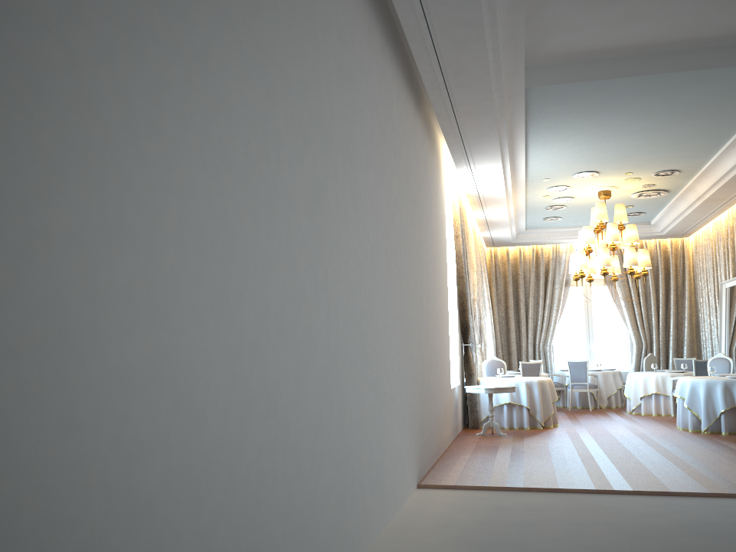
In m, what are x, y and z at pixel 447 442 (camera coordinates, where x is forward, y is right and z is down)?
(9.51, 1.11, 2.32)

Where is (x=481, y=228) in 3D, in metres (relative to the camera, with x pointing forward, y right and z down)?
(15.23, 2.54, -1.06)

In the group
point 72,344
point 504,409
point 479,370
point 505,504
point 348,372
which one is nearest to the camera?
point 72,344

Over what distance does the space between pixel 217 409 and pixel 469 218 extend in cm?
1184

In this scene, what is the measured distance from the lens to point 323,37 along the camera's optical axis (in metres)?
4.13

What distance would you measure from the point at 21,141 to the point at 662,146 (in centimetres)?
1021

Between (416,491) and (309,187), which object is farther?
(416,491)

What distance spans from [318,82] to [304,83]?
0.99 feet

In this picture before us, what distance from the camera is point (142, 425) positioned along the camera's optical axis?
6.61 ft

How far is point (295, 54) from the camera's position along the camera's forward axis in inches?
141

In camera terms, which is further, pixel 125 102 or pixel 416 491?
pixel 416 491

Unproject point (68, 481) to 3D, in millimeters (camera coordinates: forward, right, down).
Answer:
(1681, -743, 509)

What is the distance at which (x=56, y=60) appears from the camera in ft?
5.57

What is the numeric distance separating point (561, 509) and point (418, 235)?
10.6 feet

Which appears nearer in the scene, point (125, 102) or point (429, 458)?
point (125, 102)

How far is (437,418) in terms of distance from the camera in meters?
8.58

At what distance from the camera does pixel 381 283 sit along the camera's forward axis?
553cm

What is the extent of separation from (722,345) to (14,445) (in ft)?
47.4

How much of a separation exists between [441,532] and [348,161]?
2845 millimetres

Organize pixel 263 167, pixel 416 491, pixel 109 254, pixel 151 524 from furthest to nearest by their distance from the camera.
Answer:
1. pixel 416 491
2. pixel 263 167
3. pixel 151 524
4. pixel 109 254

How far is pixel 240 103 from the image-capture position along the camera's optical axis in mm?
2838

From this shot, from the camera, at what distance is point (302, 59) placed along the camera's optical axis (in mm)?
3704

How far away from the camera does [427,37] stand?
19.5 feet
